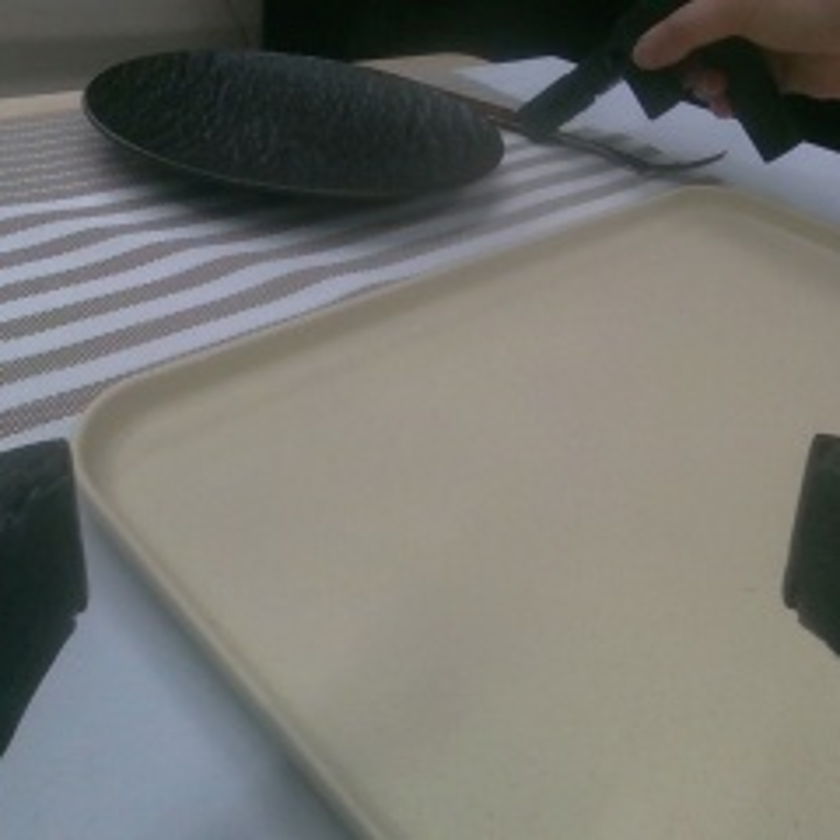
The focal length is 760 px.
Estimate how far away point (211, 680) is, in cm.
15.9
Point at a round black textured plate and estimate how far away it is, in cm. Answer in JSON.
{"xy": [288, 124], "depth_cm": 41.3}
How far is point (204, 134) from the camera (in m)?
0.379
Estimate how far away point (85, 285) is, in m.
0.274
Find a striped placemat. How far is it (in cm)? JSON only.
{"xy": [29, 267], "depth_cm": 27.7}
